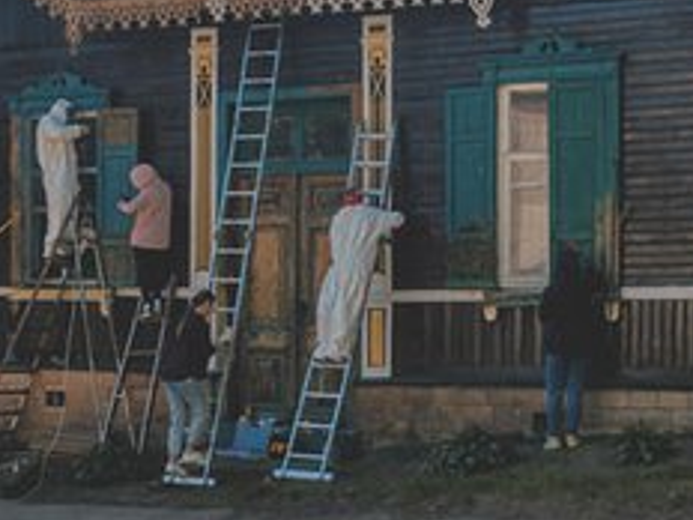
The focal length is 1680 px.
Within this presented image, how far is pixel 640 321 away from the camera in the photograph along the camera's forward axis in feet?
50.5

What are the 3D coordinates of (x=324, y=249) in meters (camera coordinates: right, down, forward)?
(-0.23, -0.11, 17.07)

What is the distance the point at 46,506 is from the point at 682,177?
643cm

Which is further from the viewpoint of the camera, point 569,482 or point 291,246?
point 291,246

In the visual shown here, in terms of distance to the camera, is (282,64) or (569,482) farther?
(282,64)

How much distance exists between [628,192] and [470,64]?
6.59ft

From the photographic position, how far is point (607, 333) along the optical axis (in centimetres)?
1546

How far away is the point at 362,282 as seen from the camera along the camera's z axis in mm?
15691

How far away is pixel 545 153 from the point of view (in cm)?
1592

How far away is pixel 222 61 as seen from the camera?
57.3 feet

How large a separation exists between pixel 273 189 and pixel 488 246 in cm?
250

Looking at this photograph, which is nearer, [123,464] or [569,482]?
[569,482]

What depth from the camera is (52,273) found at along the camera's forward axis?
18208 mm

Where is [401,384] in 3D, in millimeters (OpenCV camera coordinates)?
(526, 1180, 16346)

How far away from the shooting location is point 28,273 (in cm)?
1845

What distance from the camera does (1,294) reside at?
61.1 feet

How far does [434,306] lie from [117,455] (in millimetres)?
3347

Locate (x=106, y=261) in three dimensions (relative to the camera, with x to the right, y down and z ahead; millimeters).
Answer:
(-2570, 14, 17981)

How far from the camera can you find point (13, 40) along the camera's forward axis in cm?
1865

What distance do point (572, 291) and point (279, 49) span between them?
421 centimetres

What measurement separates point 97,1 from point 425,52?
355cm
